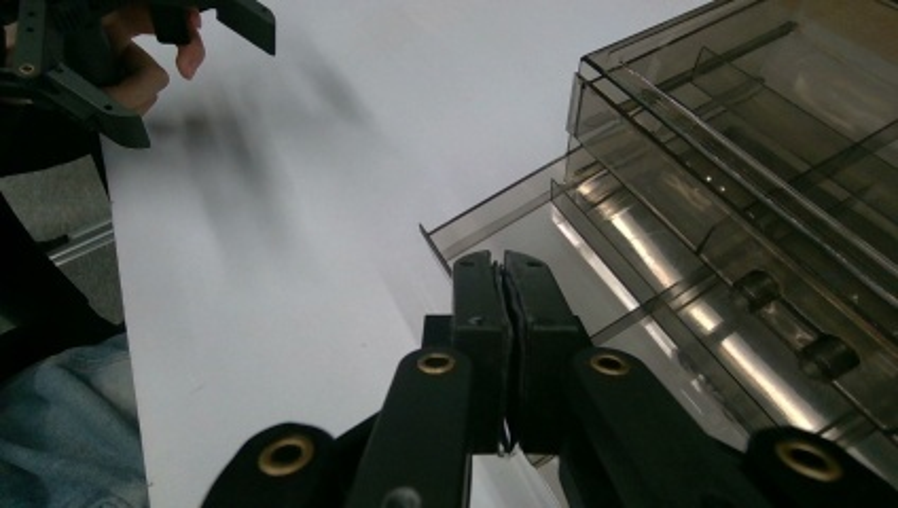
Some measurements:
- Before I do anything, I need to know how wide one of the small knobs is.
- roughly 1.2cm
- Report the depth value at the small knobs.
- roughly 12.8cm
